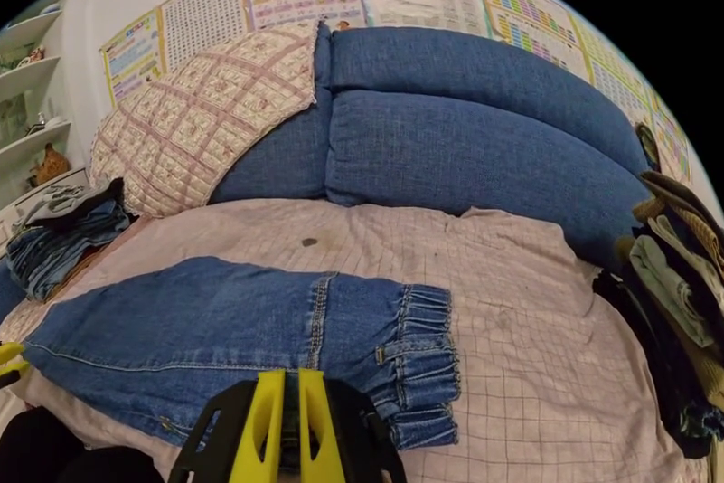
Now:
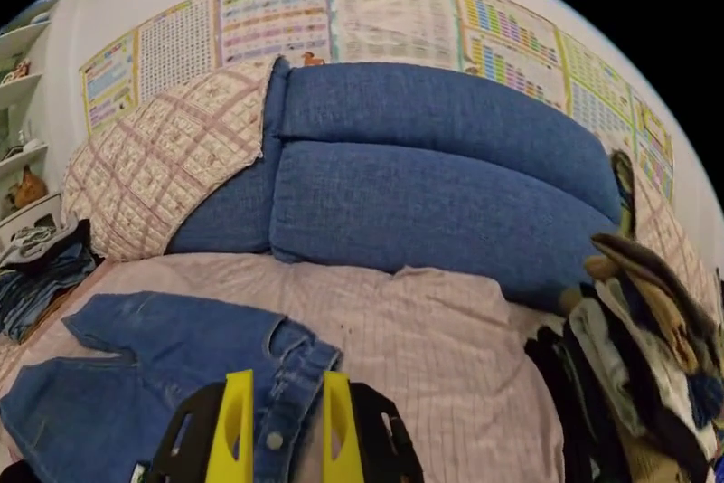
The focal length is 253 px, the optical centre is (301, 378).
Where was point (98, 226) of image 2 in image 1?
[132, 183]
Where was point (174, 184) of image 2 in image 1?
[222, 129]
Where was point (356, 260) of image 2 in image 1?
[422, 199]
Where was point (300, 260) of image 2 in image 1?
[360, 201]
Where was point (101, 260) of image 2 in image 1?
[136, 217]
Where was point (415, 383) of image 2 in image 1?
[515, 299]
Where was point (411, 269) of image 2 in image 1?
[477, 209]
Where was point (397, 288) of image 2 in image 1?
[467, 225]
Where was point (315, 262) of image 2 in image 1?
[377, 203]
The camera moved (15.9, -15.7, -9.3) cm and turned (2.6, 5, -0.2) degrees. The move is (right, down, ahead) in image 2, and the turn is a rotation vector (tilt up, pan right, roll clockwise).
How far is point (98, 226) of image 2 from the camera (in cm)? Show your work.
In image 1: (132, 183)
Lens distortion: too large to triangulate
Depth ≈ 101.4 cm
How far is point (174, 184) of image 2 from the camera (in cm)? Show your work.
In image 1: (222, 129)
Lens distortion: too large to triangulate
Depth ≈ 82.5 cm
